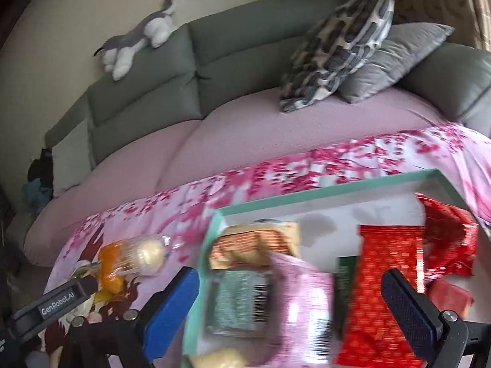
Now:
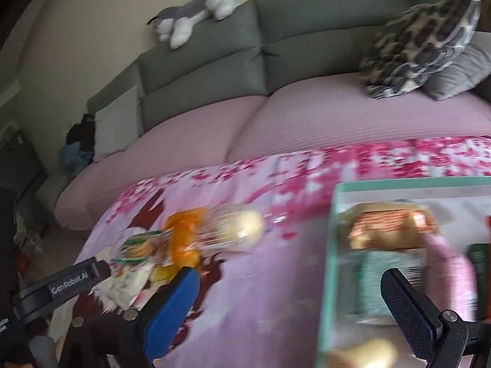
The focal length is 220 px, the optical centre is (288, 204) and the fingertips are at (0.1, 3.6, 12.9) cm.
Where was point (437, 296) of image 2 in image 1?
[273, 315]
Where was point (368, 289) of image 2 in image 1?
[221, 305]
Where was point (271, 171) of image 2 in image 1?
[181, 200]
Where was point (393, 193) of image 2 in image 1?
[270, 210]
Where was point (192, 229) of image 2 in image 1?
[115, 259]
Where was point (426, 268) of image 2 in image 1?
[270, 286]
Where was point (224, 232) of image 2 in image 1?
[131, 260]
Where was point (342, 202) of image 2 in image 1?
[224, 225]
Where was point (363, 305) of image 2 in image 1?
[216, 318]
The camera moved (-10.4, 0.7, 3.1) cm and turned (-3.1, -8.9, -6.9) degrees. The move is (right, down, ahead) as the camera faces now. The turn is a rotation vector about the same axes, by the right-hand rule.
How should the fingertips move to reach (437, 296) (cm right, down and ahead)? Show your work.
Same point in image 1: (273, 315)
Lens distortion: too large to triangulate
Depth ~ 12.0 cm
Right of the camera ~ 10.7 cm
Down from the camera ~ 6.5 cm
Offset = (right, down, depth) - fingertips = (10.7, 6.5, 12.0) - (0.1, 3.6, 12.9) = (10.6, 2.9, -0.9) cm
If I closed now, would that point be between the fingertips? no
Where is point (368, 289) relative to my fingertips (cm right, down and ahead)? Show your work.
Same point in image 1: (221, 305)
Lens distortion: too large to triangulate
Depth ~ 15.4 cm
Right of the camera ~ 6.3 cm
Down from the camera ~ 6.6 cm
Offset = (right, down, depth) - fingertips = (6.3, 6.6, 15.4) - (0.1, 3.6, 12.9) = (6.2, 3.0, 2.5) cm
If I closed now, would that point be between the fingertips? no
